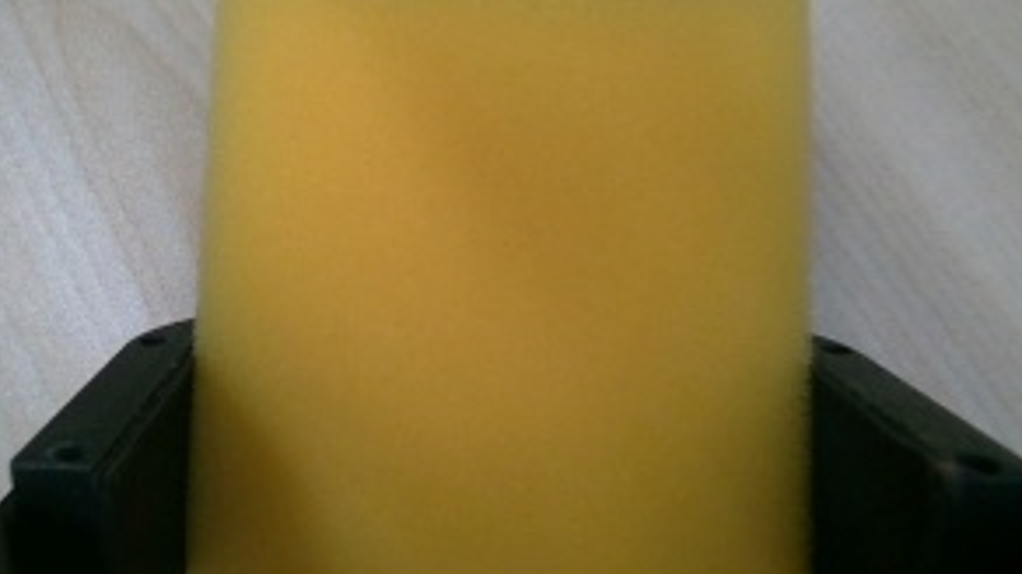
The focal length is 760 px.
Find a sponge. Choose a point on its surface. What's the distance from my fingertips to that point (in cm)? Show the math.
Where the fingertips would meet: at (464, 366), depth: about 11.2 cm
Sponge: at (505, 323), depth: about 8.1 cm
Ahead = object depth - fingertip depth = 8.1 - 11.2 = -3.1 cm
Right of the fingertips: about 0.2 cm
Down from the fingertips: about -0.7 cm
Total distance = sqrt(ahead^2 + right^2 + down^2) = sqrt((-3.1)^2 + 0.2^2 + (-0.7)^2) = 3.2 cm
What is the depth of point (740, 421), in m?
0.080
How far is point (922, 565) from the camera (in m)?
0.066
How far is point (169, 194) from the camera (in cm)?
12.4
